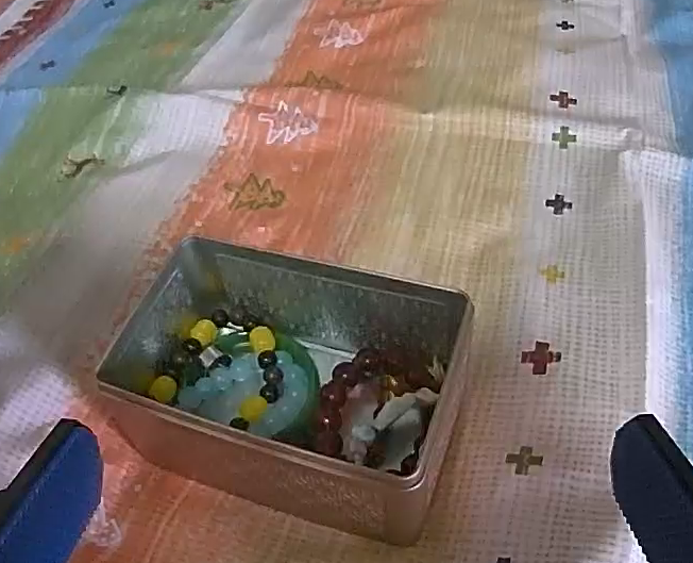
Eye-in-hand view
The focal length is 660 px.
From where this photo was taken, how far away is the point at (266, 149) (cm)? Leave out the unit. 44.8
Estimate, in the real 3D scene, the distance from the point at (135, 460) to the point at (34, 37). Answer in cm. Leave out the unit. 50.8
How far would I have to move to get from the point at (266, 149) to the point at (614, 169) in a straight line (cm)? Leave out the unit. 23.5
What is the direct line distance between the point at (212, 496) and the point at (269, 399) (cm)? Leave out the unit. 5.6
